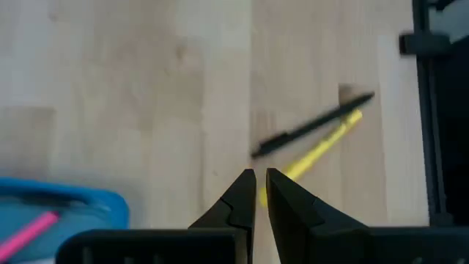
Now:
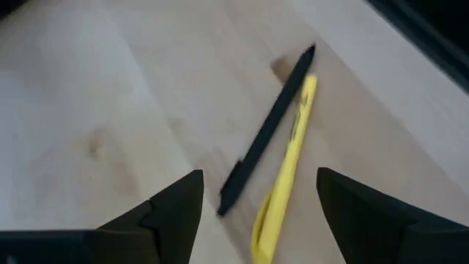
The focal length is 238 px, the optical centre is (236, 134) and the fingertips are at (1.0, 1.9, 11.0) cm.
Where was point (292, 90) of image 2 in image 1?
[344, 112]
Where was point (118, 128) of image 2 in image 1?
[208, 50]
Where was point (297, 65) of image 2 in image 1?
[357, 99]
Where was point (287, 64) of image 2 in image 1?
[350, 93]
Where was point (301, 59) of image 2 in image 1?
[360, 98]
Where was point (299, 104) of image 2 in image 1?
[342, 122]
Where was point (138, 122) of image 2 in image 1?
[227, 56]
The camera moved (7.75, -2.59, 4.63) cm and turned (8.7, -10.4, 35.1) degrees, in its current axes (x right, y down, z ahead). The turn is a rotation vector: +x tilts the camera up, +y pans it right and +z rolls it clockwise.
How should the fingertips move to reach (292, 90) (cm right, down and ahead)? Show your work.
In image 1: (344, 112)
Lens distortion: small
Without the rotation = (344, 112) rotated by (-8.7, 10.4, -35.1) degrees = (370, 70)
Disparity in x = 370 − 292 = 78 px
Pixels from centre = 370 − 236 = 134 px
Depth = (focal length × move right − pixels from centre × move ahead) / disparity = (238 × 7.75 − 134 × 4.63) / 78 = (1844.5 − 620.42) / 78 = 1224.08 / 78 = 15.7 cm
Right of the camera = (x − centre x) × depth / focal length = (292 − 236) × 15.7 / 238 = 3.7 cm
Down from the camera = (y − centre y) × depth / focal length = (90 − 134) × 15.7 / 238 = -2.9 cm
From the fingertips = (right, down, depth) − fingertips = (3.7, -2.9, 15.7) − (1.0, 1.9, 11.0) = (2.7, -4.8, 4.7) cm
Is that point where the fingertips would close? no
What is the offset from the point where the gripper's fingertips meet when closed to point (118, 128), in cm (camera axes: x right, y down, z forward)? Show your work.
In image 1: (208, 50)
Lens distortion: small
Without the rotation = (208, 50) rotated by (-8.7, 10.4, -35.1) degrees = (219, 105)
Disparity in x = 219 − 118 = 101 px
Pixels from centre = 219 − 236 = -17 px
Depth = (focal length × move right − pixels from centre × move ahead) / disparity = (238 × 7.75 − (-17) × 4.63) / 101 = (1844.5 − (-78.71)) / 101 = 1923.21 / 101 = 19.0 cm
Right of the camera = (x − centre x) × depth / focal length = (118 − 236) × 19.0 / 238 = -9.4 cm
Down from the camera = (y − centre y) × depth / focal length = (128 − 134) × 19.0 / 238 = -0.5 cm
From the fingertips = (right, down, depth) − fingertips = (-9.4, -0.5, 19.0) − (1.0, 1.9, 11.0) = (-10.4, -2.4, 8.0) cm
Is that point where the fingertips would close? no
